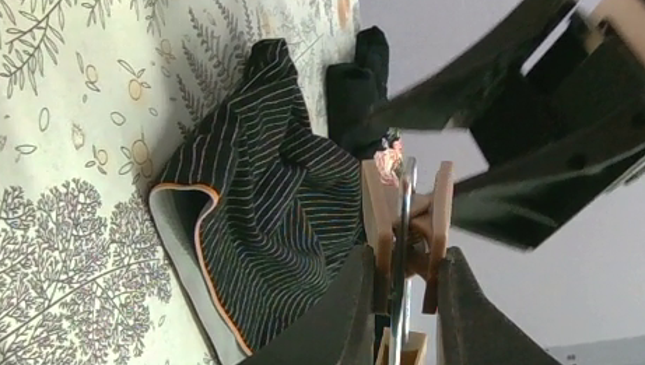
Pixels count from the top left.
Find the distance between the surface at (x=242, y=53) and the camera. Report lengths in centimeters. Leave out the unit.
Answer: 36.3
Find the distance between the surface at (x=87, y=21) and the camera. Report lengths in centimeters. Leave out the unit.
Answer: 22.1
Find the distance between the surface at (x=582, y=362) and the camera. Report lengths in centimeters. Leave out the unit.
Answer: 57.0
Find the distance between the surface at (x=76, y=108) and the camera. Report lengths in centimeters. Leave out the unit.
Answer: 21.3
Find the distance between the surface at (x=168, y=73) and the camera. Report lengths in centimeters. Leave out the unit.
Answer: 27.5
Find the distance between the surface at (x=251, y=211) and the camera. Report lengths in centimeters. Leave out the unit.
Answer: 30.3
